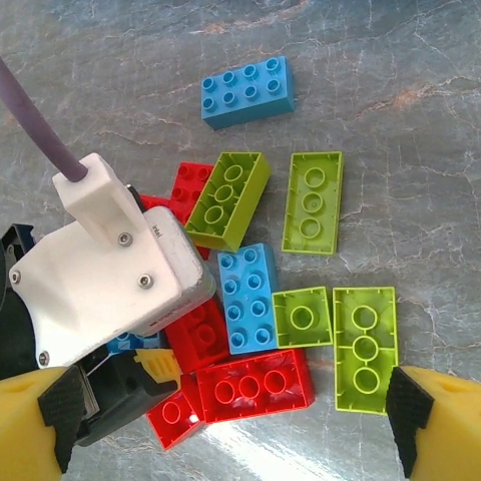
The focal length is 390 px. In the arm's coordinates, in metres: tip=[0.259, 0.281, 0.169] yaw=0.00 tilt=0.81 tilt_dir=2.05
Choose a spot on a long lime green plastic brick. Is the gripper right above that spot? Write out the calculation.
Long lime green plastic brick: at (364, 346)
Spot straight below the gripper: (341, 357)
Error right in the picture ≈ 0.012 m
Error up in the picture ≈ 0.006 m
Picture right, in the arm's axes = (cos(yaw), sin(yaw)) = (cos(0.00), sin(0.00)) = (1.000, 0.000)
Picture up, in the arm's axes = (-sin(yaw), cos(yaw)) = (0.000, 1.000)
Move = error right * picture right + error up * picture up = 0.012 * (1.000, 0.000) + 0.006 * (0.000, 1.000) = (0.012, 0.006) m
Target = tip + move = (0.259, 0.281) + (0.012, 0.006) = (0.271, 0.287) m
Distance to move = sqrt(0.012^2 + 0.006^2) = 0.013 m
Lined up (within 0.02 m)? 0.013 < 0.02, so yes
